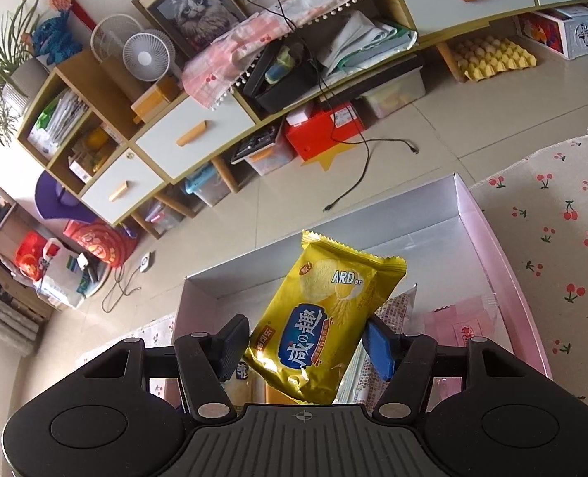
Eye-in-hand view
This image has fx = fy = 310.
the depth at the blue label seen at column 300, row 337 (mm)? 123 mm
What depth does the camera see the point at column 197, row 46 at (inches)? 34.8 in
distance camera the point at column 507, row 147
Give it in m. 0.584 m
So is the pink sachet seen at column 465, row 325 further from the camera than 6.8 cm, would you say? Yes
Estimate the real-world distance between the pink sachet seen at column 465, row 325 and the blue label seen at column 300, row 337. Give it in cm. 9.5 cm
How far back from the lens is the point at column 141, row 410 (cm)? 5.2 cm
